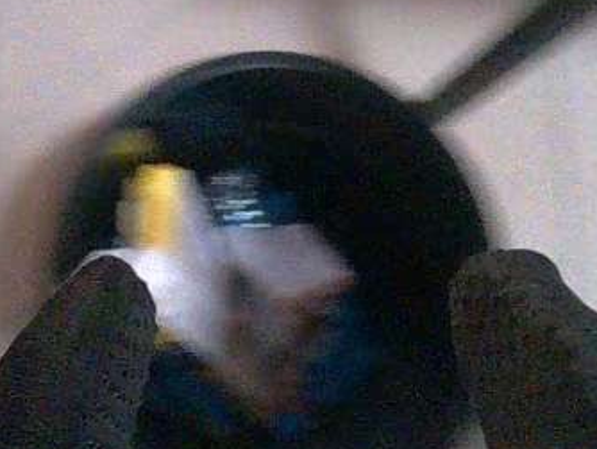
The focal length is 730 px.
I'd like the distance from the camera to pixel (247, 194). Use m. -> It's roughly 0.552 m from the lens.
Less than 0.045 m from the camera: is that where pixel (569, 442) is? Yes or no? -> No
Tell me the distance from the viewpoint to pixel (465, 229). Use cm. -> Roughly 46.1 cm from the viewpoint.
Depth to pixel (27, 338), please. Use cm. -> About 7.9 cm from the camera.
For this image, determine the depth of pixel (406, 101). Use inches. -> It's roughly 17.5 in from the lens.
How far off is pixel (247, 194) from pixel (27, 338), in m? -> Close to 0.475 m.
